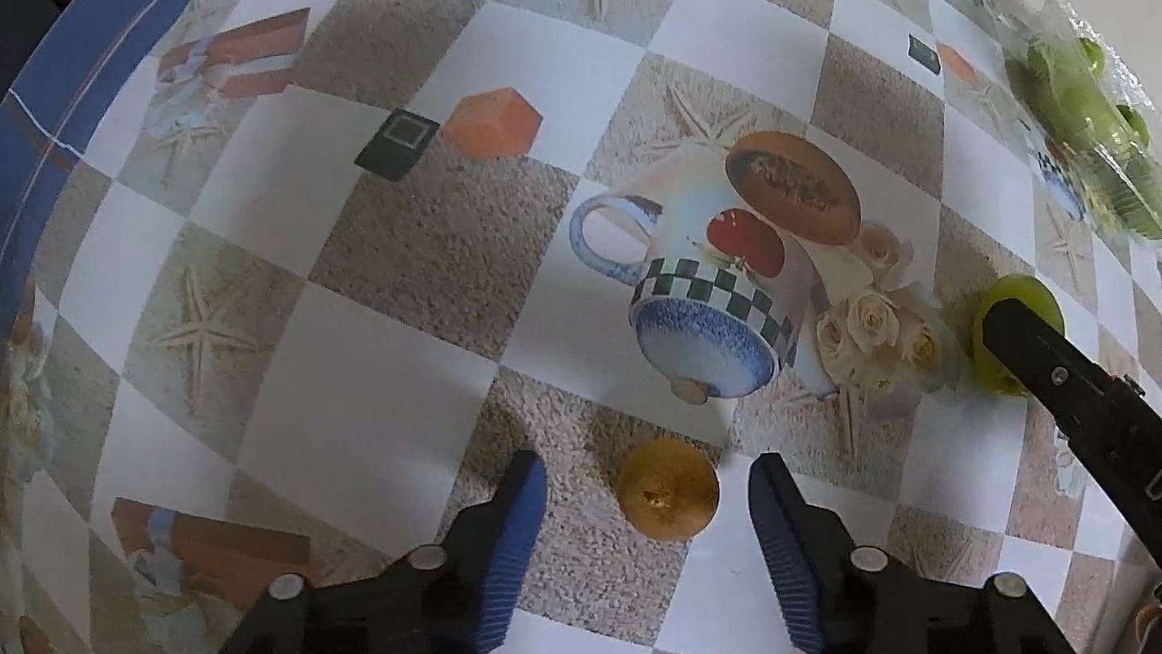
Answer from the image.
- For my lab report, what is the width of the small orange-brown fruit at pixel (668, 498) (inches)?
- ~1.0 inches
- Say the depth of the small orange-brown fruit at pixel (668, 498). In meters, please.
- ~0.112 meters
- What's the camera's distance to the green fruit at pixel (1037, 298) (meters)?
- ~0.138 meters
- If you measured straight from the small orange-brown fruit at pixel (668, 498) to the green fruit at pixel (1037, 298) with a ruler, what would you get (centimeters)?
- ~14.7 centimeters
